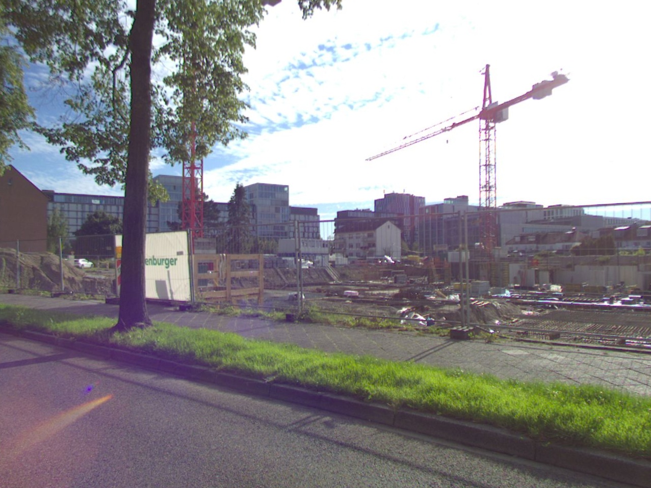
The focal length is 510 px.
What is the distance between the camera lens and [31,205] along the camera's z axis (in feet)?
205

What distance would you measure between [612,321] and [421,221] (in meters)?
30.8

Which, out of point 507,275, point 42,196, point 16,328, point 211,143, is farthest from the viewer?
point 507,275

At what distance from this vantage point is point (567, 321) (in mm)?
34280

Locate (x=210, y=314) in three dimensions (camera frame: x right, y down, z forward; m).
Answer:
(-2.72, 1.61, 11.77)

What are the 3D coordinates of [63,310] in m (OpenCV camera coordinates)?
(-6.77, 1.69, 12.54)

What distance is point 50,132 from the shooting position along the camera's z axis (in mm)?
9356

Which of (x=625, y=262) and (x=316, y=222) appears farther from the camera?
(x=625, y=262)

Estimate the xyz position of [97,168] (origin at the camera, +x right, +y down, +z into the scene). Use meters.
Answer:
(-4.88, -1.56, 10.44)

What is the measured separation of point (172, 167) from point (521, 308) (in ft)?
139

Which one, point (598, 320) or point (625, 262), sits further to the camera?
point (625, 262)

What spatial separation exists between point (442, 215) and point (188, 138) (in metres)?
5.82

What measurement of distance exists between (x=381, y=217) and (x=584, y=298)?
4849 cm

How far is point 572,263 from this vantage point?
269ft

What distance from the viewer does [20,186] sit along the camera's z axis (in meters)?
61.5

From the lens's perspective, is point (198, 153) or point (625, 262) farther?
point (625, 262)

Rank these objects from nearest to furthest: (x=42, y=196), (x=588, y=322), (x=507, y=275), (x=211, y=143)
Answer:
(x=211, y=143), (x=588, y=322), (x=42, y=196), (x=507, y=275)

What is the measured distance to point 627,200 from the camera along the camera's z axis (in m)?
7.09

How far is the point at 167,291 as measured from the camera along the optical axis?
1287 cm

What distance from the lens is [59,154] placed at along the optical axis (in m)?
9.64

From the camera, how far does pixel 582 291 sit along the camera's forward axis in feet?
204

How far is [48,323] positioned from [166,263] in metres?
3.72

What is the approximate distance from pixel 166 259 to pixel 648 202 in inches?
398
